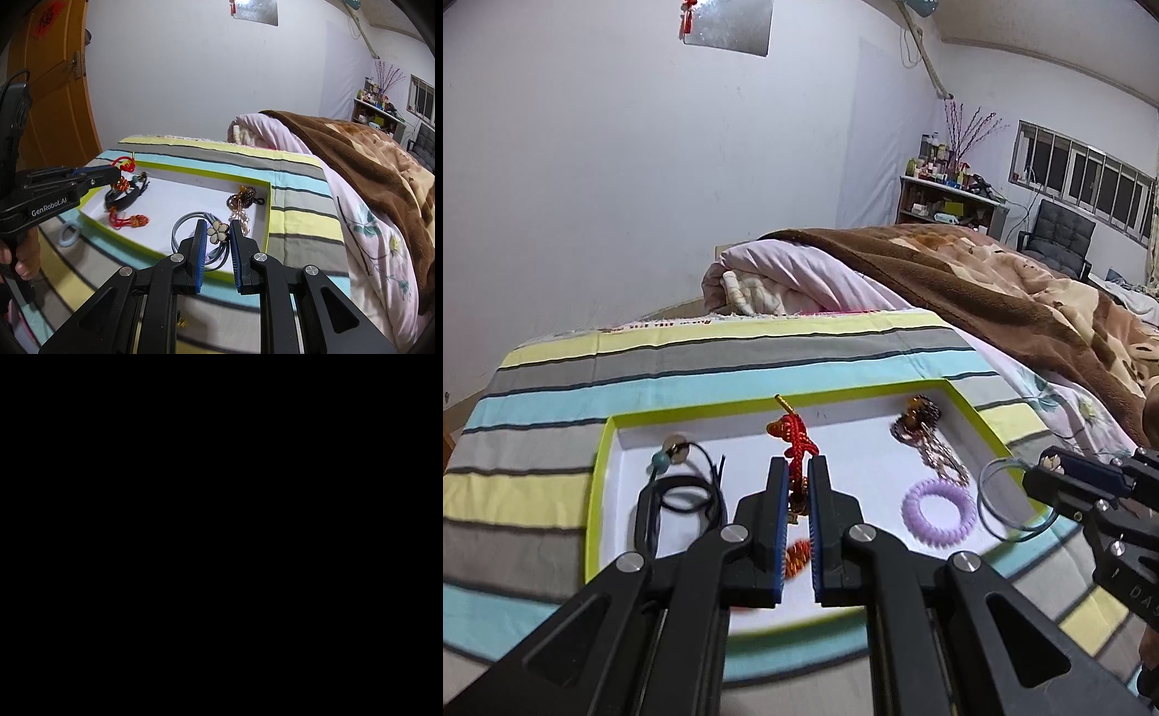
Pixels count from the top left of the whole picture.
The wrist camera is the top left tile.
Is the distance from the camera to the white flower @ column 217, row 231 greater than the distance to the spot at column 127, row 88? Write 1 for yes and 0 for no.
0
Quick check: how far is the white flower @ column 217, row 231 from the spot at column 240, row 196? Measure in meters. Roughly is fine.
0.14 meters.
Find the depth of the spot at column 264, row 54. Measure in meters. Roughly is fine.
1.06 meters.
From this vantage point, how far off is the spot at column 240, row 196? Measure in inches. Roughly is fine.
10 inches.
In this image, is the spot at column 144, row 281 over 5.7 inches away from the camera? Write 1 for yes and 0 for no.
0
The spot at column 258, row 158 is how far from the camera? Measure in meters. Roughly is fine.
0.36 meters.
